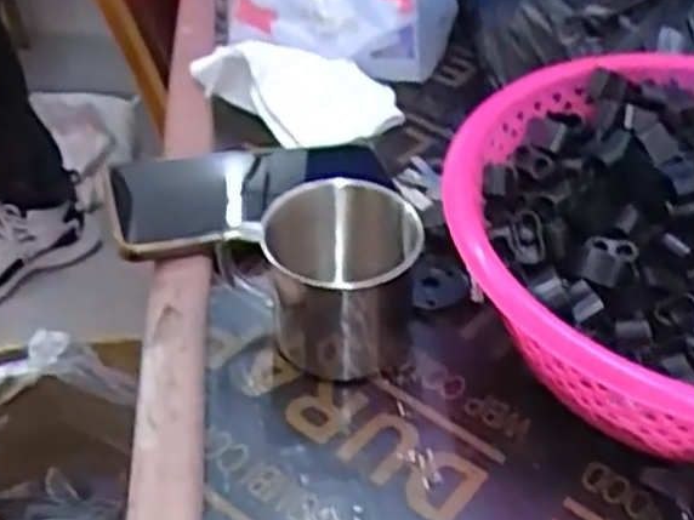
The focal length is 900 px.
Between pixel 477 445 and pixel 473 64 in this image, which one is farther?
pixel 473 64

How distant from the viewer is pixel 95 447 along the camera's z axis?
0.779 metres

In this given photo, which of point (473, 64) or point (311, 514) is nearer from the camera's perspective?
point (311, 514)

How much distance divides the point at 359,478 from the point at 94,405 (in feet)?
1.246

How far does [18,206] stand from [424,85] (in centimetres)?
95.1

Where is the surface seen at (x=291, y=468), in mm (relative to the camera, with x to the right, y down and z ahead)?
(-25, 95, 411)

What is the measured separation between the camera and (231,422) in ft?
1.412

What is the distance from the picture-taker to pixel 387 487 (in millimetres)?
402

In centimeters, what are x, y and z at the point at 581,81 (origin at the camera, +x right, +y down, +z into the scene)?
(12.9, -9.8, 48.9)

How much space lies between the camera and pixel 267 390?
1.447 feet

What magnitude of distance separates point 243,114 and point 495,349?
254mm

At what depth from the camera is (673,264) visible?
44.7 cm

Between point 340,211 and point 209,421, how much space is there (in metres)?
0.120

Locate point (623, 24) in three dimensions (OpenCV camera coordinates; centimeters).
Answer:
(17.1, -14.6, 54.9)

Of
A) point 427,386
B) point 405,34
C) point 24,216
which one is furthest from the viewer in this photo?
point 24,216

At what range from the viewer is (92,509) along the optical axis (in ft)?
2.445

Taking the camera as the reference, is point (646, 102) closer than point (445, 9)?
Yes

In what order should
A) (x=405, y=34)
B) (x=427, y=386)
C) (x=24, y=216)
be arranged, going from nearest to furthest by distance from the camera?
(x=427, y=386) < (x=405, y=34) < (x=24, y=216)

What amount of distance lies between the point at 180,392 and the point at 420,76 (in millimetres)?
324

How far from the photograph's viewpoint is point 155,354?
0.445 m

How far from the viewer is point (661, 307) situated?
16.75 inches

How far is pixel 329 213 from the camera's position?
0.451m

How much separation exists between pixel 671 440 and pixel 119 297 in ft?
3.858
